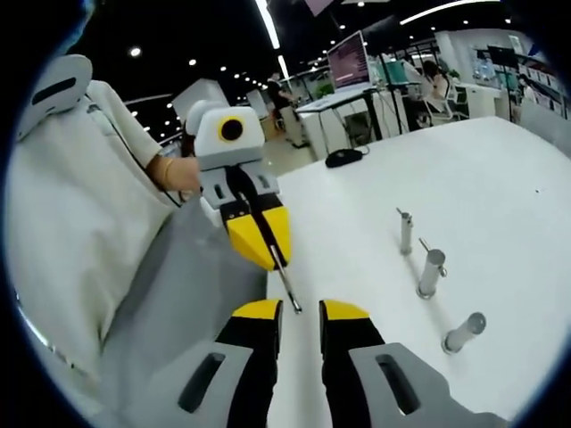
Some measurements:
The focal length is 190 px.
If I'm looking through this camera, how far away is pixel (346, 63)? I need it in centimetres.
Approximately 58 centimetres.
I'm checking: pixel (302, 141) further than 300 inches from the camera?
no
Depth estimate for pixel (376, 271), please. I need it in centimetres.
It's roughly 22 centimetres from the lens.
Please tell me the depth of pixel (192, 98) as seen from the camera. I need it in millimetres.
About 3296 millimetres from the camera.
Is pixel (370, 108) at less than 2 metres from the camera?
yes
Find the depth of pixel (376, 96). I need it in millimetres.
Its depth is about 1549 millimetres.
